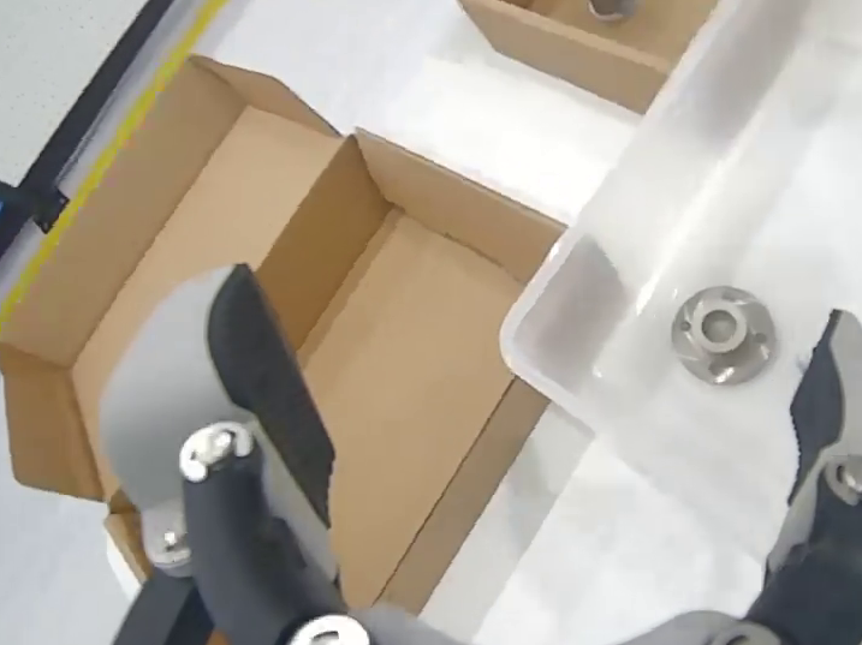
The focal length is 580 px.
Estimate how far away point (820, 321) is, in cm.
30.6
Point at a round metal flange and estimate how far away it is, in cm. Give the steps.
Location: (723, 334)
Endpoints: (671, 336), (776, 336)
Span in the image = 776 - 671 = 105 px
Physical span ≈ 5.5 cm
Depth = focal length · physical span / span in the image = 580 · 5.5 / 105 = 30.4 cm
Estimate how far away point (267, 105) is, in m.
0.466
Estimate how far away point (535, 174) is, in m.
0.406
